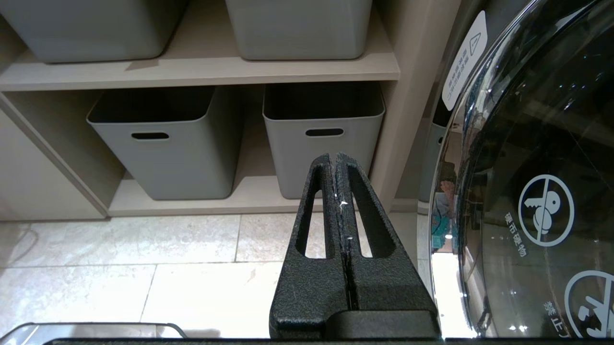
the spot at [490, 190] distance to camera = 28.9 cm
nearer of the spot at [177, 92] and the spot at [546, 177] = The spot at [546, 177]
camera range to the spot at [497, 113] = 26.6 cm
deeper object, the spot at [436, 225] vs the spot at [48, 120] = The spot at [48, 120]
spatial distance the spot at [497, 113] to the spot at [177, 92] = 81.6 cm
